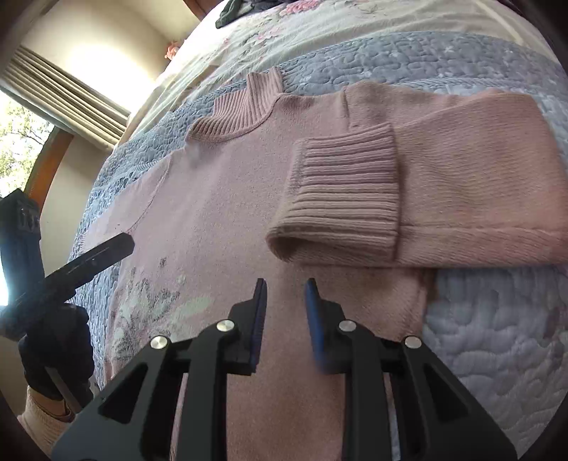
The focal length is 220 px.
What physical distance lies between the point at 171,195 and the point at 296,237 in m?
0.273

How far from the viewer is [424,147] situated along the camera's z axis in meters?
0.121

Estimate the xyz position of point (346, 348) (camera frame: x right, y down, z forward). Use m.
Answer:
(0.023, 0.043, 0.070)

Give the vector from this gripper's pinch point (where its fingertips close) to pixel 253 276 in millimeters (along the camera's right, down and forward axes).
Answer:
(-29, 1, 56)

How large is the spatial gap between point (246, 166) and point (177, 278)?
0.159 m

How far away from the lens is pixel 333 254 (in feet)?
0.463

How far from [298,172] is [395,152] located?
0.251ft

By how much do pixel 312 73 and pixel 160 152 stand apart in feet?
1.210

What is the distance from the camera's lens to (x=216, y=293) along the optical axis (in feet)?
0.658

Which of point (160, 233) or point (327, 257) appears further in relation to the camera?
point (160, 233)

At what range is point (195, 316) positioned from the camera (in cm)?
20.2

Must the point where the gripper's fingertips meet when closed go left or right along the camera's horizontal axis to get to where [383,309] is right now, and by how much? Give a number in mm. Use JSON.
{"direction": "right", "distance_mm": 56}

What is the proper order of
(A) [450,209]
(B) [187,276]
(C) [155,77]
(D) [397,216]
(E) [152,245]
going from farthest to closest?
(C) [155,77] → (E) [152,245] → (B) [187,276] → (D) [397,216] → (A) [450,209]

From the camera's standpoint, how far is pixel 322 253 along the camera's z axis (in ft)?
0.473

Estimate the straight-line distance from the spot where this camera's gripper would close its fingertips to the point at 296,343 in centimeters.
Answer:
4.3

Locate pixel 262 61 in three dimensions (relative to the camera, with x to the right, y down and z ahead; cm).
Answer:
(-4.5, -34.9, 34.2)

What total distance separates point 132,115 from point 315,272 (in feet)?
3.433

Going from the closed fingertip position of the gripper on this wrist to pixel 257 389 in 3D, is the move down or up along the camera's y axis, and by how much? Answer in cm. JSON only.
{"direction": "down", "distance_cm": 8.7}

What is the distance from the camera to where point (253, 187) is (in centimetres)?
22.5

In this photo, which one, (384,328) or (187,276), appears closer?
(384,328)

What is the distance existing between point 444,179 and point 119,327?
0.436 meters

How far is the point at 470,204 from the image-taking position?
9.3cm

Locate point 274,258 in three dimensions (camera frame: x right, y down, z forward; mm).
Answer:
(-8, 22, 180)

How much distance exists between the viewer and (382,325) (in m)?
0.109

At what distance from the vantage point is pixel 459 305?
91mm

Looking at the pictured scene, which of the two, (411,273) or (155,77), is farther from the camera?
(155,77)

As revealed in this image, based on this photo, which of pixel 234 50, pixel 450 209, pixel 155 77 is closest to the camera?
pixel 450 209
